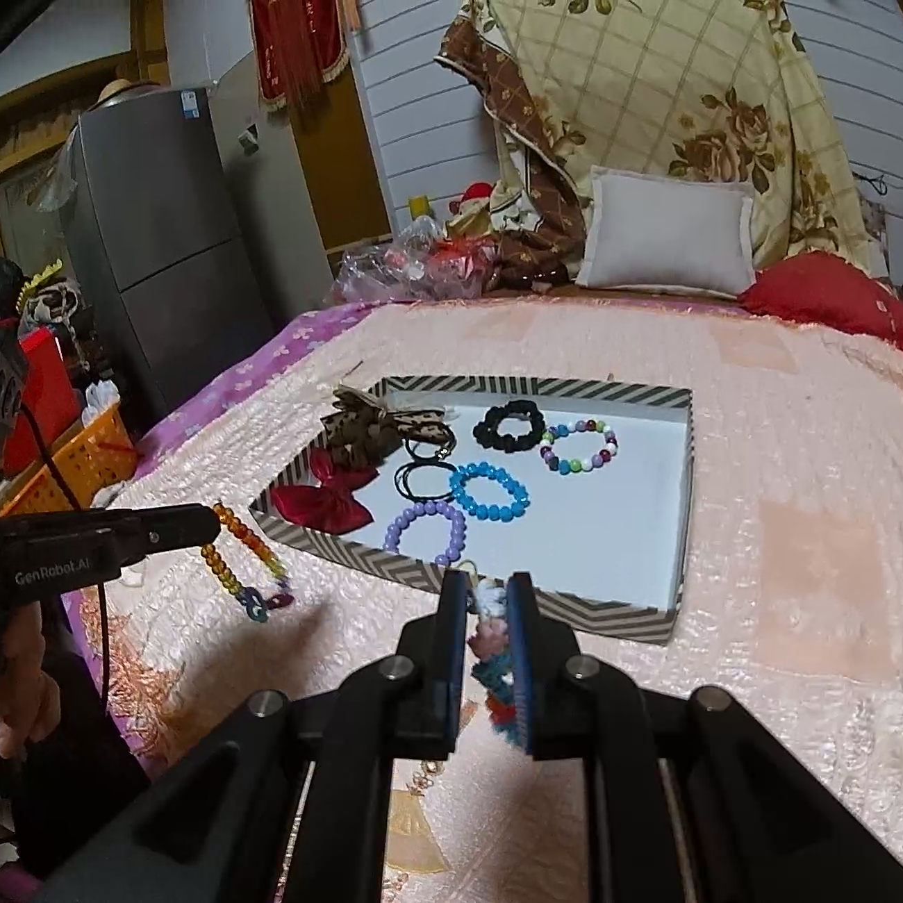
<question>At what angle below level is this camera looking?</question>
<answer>About 34°.</answer>
